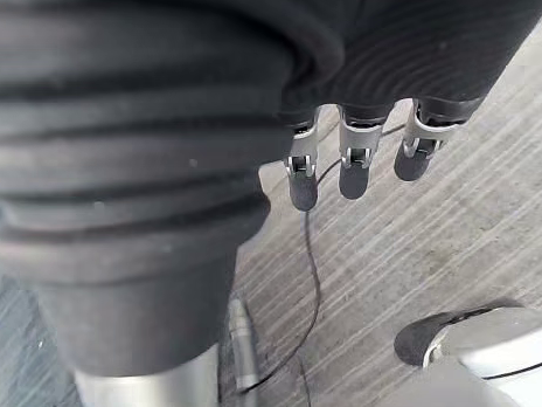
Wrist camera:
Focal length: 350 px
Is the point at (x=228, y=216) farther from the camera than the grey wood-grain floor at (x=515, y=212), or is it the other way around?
the grey wood-grain floor at (x=515, y=212)
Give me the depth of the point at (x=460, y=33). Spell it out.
eight centimetres
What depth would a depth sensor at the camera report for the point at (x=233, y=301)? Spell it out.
seventy-seven centimetres
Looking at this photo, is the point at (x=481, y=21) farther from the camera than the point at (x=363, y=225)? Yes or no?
no
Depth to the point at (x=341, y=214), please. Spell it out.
seventy-one centimetres
